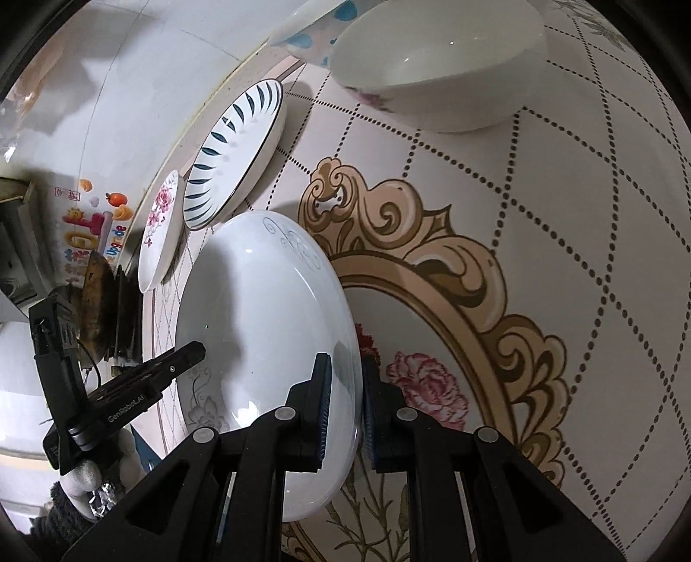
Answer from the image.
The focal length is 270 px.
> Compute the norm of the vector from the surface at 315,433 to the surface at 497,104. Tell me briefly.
I get 0.144 m.
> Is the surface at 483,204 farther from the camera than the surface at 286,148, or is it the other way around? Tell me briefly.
It's the surface at 286,148.
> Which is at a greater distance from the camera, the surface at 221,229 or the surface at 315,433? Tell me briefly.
I'd go with the surface at 221,229.
